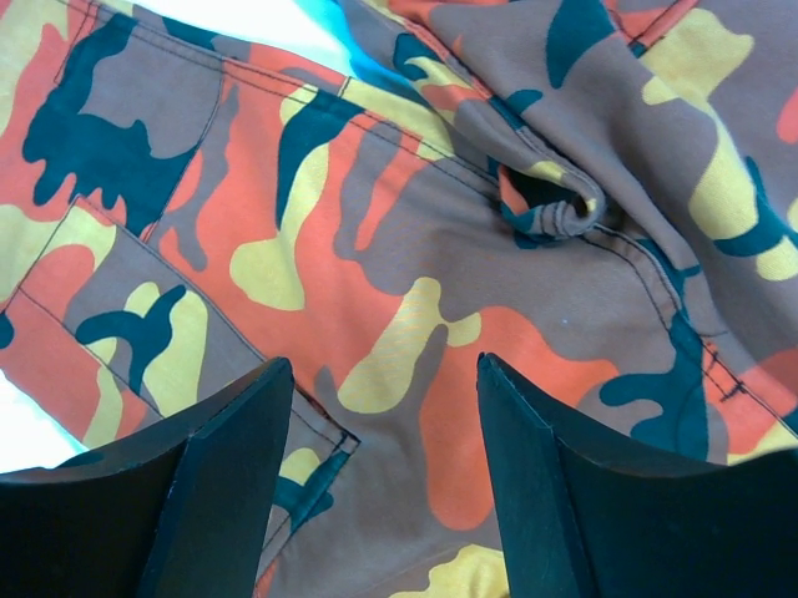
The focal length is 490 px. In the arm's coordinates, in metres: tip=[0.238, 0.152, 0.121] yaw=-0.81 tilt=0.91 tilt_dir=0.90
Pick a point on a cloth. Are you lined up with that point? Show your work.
Cloth: at (220, 204)
Spot straight below the gripper: (418, 350)
Error right in the picture ≈ -0.107 m
Error up in the picture ≈ 0.074 m
Picture right, in the arm's axes = (cos(yaw), sin(yaw)) = (cos(-0.81), sin(-0.81)) = (0.689, -0.724)
Picture up, in the arm's axes = (-sin(yaw), cos(yaw)) = (0.724, 0.689)
Move = error right × picture right + error up × picture up = -0.107 × (0.689, -0.724) + 0.074 × (0.724, 0.689) = (-0.020, 0.128) m
Goal = tip + move = (0.238, 0.152) + (-0.020, 0.128) = (0.218, 0.280) m
Length of the move = √((-0.020)² + 0.128²) = 0.130 m
Lined up (within 0.02 m)? 0.130 ≥ 0.02, so no
